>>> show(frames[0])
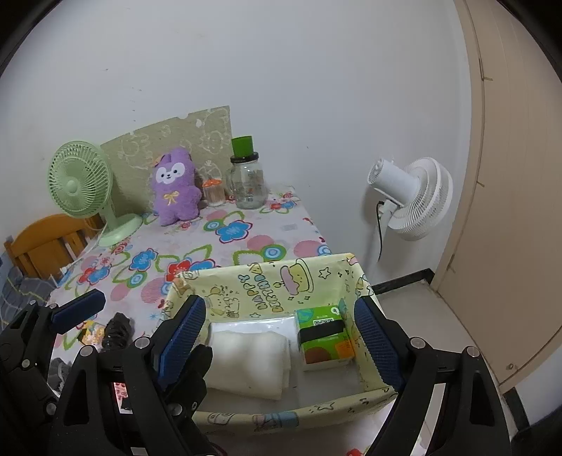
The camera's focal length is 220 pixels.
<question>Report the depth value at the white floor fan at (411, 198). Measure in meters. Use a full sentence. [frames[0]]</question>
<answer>The camera sees the white floor fan at (411, 198) at a depth of 0.566 metres.</answer>
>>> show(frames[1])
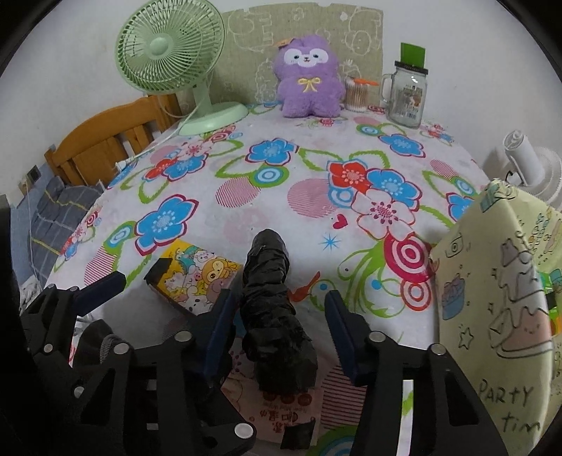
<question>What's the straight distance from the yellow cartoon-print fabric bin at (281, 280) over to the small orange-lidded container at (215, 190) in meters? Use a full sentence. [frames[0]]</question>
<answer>Measured in 3D, the distance from the yellow cartoon-print fabric bin at (281, 280) to the small orange-lidded container at (215, 190) is 0.438 metres.</answer>
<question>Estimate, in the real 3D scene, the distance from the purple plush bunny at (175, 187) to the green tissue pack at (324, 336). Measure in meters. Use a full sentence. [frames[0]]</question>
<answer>The distance separating the purple plush bunny at (175, 187) and the green tissue pack at (324, 336) is roughly 0.508 metres.</answer>
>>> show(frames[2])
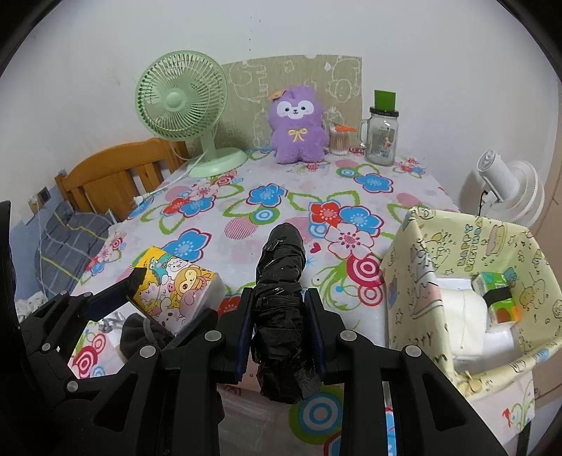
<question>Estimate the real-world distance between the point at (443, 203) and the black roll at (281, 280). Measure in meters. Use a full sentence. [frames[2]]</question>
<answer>The point at (443, 203) and the black roll at (281, 280) sit about 0.407 metres from each other.</answer>
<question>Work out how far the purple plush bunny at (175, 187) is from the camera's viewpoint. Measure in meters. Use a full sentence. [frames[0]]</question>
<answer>From the lens, the purple plush bunny at (175, 187) is about 0.518 metres away.</answer>
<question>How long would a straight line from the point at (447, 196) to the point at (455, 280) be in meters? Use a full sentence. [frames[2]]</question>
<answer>A straight line from the point at (447, 196) to the point at (455, 280) would be 0.262 metres long.</answer>
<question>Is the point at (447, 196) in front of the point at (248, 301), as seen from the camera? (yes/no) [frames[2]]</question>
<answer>No.</answer>
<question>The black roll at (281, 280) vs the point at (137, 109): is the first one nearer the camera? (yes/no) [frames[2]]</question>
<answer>Yes.</answer>
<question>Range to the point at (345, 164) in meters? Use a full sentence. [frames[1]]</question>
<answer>The camera is separated from the point at (345, 164) by 0.262 metres.</answer>
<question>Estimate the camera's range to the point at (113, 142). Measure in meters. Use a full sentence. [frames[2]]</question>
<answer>From where the picture was taken, the point at (113, 142) is about 0.612 metres away.</answer>
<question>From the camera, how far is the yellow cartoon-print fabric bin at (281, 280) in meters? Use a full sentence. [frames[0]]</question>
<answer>Relative to the camera, the yellow cartoon-print fabric bin at (281, 280) sits at a depth of 0.228 metres.</answer>
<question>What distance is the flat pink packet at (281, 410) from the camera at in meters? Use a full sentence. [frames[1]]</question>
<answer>Relative to the camera, the flat pink packet at (281, 410) sits at a depth of 0.100 metres.</answer>
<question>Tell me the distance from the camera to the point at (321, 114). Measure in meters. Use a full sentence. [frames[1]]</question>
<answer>As far as I can tell, the point at (321, 114) is 0.373 metres from the camera.</answer>
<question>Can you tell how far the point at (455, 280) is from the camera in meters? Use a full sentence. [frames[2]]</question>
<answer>Looking through the camera, the point at (455, 280) is about 0.193 metres away.</answer>
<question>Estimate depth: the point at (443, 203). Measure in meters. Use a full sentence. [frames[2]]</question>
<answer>The point at (443, 203) lies at roughly 0.336 metres from the camera.</answer>
